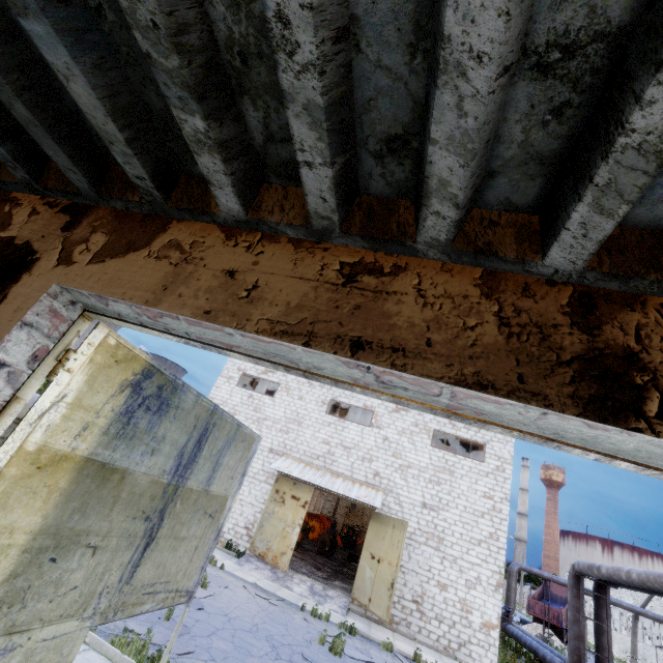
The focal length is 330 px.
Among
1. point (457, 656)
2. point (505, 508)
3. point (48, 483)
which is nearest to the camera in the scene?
point (48, 483)

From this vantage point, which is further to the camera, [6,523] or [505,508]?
[505,508]

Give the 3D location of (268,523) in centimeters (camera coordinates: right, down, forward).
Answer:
(-331, 1016, 1753)

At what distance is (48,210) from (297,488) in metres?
18.0

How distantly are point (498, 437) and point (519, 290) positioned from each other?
2017 centimetres

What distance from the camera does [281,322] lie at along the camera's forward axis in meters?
1.50

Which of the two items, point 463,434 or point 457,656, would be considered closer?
point 457,656

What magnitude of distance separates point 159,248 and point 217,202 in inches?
17.3

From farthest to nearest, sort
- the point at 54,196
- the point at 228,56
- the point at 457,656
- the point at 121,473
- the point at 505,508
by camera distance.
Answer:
the point at 505,508 → the point at 457,656 → the point at 121,473 → the point at 54,196 → the point at 228,56

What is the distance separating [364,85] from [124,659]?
353 inches

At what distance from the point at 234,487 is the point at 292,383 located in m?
18.1

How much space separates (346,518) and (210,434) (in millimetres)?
71307

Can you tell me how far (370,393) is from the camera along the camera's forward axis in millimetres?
1546

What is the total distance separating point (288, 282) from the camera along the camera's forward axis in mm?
1616

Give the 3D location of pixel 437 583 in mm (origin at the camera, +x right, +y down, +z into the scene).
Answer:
(5020, 11925, 15672)

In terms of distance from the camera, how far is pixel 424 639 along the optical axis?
48.3ft

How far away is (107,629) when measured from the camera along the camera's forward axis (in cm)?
675

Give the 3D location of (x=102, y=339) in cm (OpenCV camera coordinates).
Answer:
(-145, 5, 210)

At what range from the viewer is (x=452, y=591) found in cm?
1547

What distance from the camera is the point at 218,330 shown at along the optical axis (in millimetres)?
1598

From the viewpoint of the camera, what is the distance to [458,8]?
2.74 feet

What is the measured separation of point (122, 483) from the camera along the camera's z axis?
2.43 metres

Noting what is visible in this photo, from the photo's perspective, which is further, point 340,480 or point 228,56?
point 340,480
